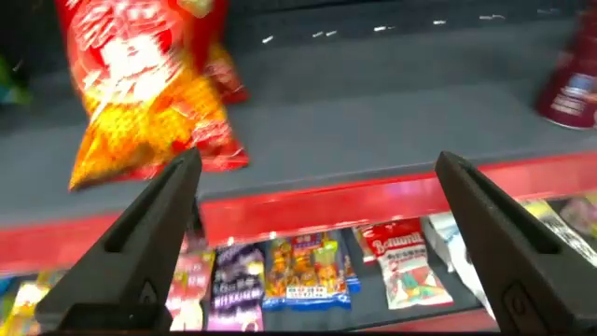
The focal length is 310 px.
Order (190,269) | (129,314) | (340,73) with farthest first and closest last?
(190,269) > (340,73) > (129,314)

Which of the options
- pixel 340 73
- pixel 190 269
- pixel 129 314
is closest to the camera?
pixel 129 314

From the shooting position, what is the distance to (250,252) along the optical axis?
66.4 centimetres

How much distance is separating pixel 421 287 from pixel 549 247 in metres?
0.605

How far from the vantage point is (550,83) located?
1.003ft

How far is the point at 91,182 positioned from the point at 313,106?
232mm

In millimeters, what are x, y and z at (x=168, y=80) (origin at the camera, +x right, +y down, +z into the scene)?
(-103, -74, 245)

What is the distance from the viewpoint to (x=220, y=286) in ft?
2.031

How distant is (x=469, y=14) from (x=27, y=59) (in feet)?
2.207

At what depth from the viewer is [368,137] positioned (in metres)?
0.303

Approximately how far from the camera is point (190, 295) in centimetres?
60.8

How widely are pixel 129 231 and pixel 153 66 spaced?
198mm

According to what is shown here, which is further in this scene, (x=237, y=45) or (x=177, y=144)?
(x=237, y=45)

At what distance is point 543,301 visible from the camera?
7.0cm

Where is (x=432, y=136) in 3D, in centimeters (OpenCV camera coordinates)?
(13.4, -3.6, 30.2)

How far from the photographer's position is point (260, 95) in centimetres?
37.1

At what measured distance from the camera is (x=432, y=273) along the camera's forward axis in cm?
63.1

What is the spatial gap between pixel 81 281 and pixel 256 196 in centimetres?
19.0

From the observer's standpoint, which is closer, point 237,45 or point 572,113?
point 572,113

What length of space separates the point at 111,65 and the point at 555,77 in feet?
1.336

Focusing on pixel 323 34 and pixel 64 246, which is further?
pixel 323 34

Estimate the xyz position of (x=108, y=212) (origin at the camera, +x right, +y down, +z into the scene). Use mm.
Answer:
(-161, 34, 261)

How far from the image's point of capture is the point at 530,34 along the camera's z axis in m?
0.471
